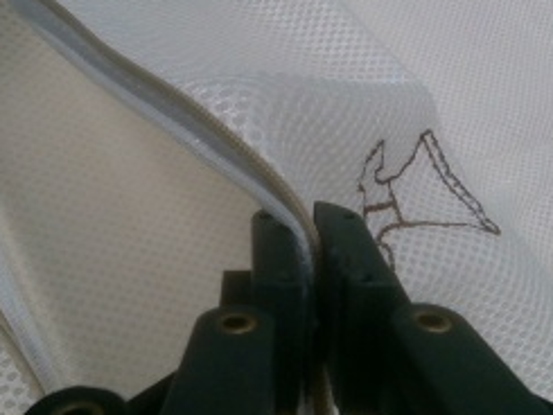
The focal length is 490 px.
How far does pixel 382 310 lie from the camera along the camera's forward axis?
0.076m

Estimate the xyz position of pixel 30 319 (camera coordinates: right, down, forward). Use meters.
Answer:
(-0.084, 0.038, 0.164)

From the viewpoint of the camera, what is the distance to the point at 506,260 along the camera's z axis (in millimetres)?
244

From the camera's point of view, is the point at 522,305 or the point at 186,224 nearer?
the point at 186,224

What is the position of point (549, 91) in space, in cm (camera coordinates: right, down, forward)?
(16.9, -7.2, 31.1)

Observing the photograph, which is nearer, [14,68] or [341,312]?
[341,312]

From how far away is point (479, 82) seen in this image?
0.963ft

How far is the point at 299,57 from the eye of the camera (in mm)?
251

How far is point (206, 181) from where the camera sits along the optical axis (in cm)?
20.0

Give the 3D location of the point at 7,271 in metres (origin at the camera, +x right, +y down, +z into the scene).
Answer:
(-0.094, 0.022, 0.166)

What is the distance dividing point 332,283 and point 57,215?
5.29 inches

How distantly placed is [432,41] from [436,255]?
138mm

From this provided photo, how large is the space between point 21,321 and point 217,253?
0.073 meters

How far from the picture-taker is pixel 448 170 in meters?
0.250

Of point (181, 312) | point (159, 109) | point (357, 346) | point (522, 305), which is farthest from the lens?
point (522, 305)

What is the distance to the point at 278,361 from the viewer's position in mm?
77

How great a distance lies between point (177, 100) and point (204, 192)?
85mm

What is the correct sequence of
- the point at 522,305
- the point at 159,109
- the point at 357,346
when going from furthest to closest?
the point at 522,305 → the point at 159,109 → the point at 357,346

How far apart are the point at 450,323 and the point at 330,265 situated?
0.022 m

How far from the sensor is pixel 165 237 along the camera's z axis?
189mm

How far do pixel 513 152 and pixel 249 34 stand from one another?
0.527 feet

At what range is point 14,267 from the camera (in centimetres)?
16.8

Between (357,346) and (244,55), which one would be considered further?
(244,55)
